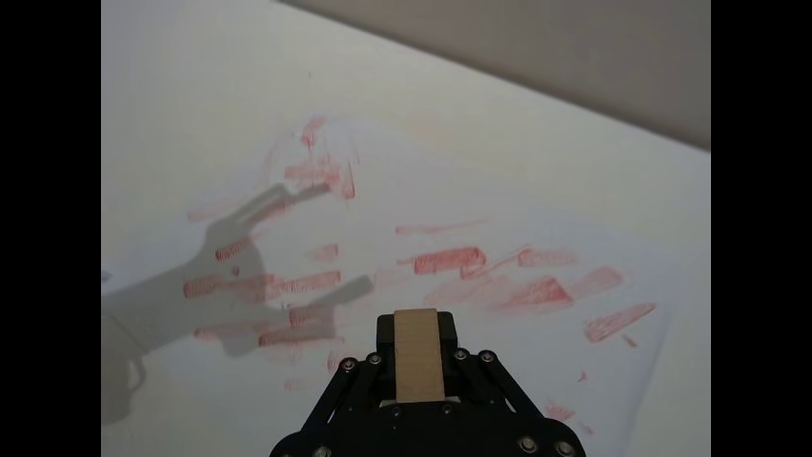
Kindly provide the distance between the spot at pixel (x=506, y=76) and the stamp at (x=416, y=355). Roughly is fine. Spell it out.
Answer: Twenty-six centimetres
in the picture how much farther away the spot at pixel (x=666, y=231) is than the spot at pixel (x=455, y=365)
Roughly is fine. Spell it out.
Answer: Seven centimetres
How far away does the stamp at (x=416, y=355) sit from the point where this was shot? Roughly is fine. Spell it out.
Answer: Fourteen centimetres
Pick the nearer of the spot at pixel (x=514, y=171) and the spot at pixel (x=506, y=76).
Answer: The spot at pixel (x=514, y=171)
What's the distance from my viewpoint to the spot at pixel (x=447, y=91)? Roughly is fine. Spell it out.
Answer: Thirty centimetres
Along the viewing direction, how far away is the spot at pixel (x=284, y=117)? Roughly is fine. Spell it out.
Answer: Thirty-one centimetres
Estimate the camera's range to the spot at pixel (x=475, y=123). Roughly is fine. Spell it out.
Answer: Twenty-eight centimetres
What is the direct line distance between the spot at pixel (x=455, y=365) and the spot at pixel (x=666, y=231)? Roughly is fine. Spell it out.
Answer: Sixteen centimetres
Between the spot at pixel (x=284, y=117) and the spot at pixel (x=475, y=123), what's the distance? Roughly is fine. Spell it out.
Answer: Sixteen centimetres
